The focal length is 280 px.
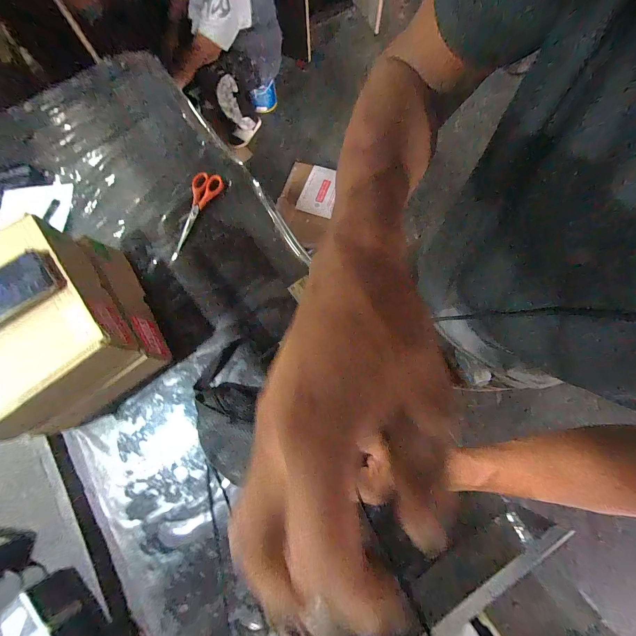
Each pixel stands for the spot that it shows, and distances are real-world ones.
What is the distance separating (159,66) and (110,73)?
140 mm

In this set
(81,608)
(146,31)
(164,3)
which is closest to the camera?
(81,608)

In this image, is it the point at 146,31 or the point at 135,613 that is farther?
the point at 146,31

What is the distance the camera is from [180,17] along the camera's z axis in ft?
3.625

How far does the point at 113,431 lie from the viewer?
473mm

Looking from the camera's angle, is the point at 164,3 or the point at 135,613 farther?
the point at 164,3

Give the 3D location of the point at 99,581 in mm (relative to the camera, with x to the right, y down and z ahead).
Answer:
(-324, 391, 409)

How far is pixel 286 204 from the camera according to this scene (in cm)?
149.7

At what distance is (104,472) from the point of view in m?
0.455

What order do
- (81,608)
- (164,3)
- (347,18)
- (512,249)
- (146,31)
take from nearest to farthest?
(512,249)
(81,608)
(164,3)
(146,31)
(347,18)

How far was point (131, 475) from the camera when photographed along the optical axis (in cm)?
45.3

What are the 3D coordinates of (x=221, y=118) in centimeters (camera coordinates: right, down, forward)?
(-49.0, -101.5, 140.3)

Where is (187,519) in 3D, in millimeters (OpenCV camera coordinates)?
(-204, 315, 431)

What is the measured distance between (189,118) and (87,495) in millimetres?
799

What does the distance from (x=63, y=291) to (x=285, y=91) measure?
1862 millimetres

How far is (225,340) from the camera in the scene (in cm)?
50.0

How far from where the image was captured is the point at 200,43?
1.109 meters

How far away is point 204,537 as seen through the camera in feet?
1.389

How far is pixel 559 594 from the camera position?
40.1 cm

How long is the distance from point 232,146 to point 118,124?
109.9 cm

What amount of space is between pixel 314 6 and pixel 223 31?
86.2 centimetres

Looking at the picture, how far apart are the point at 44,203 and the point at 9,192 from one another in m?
0.075

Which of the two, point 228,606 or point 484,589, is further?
point 228,606
